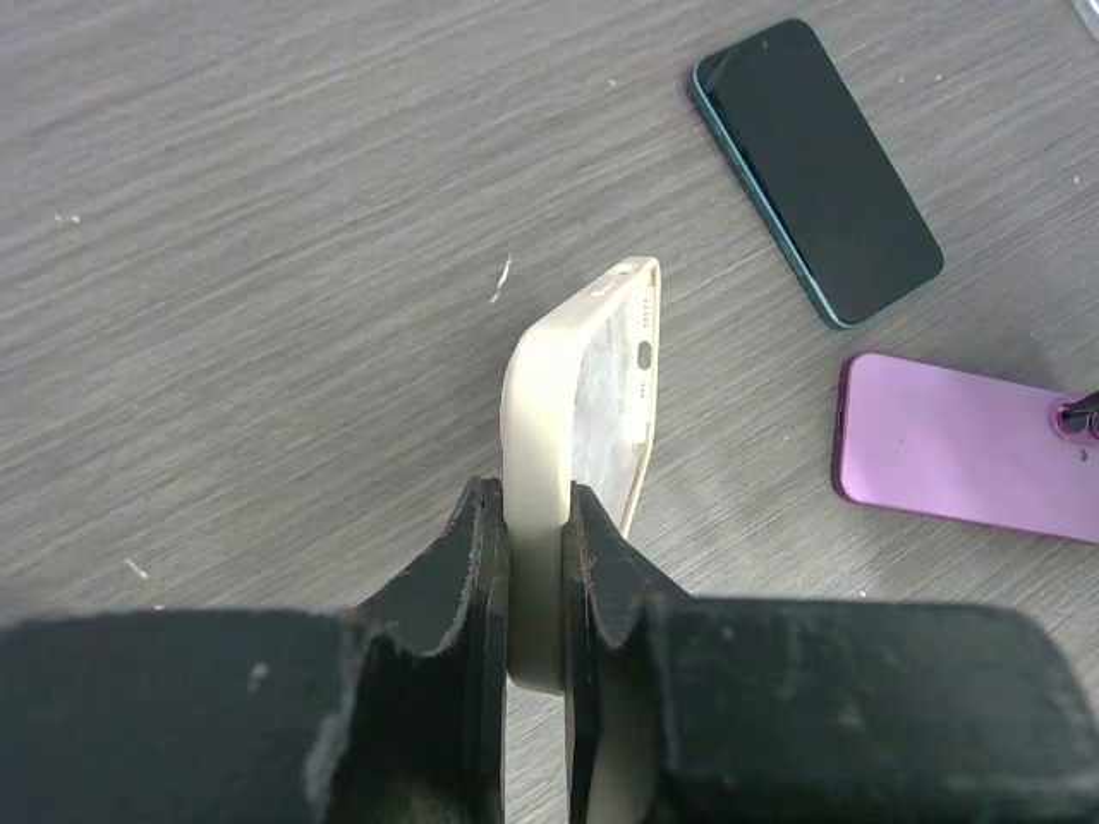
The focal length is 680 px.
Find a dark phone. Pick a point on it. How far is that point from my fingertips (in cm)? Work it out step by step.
Where the fingertips would meet: pixel (535, 498), depth ≈ 14.9 cm
Dark phone: pixel (818, 175), depth ≈ 31.8 cm
Ahead = object depth − fingertip depth = 31.8 − 14.9 = 16.9 cm
Right of the fingertips ≈ 13.0 cm
Down from the fingertips ≈ -13.2 cm
Distance = √(ahead² + right² + down²) = √(16.9² + 13.0² + (-13.2)²) = 25.1 cm
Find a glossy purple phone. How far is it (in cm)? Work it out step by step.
Location: (940, 442)
Edge pixels: (960, 518), (984, 376)
Span in the image = √((984 − 960)² + (518 − 376)²) = 144 px
Real span ≈ 7.1 cm
Depth = focal length × real span / span in the image = 680 × 7.1 / 144 = 33.5 cm
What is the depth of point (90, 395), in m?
0.264
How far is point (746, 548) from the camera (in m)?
0.296
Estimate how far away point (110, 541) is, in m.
0.258
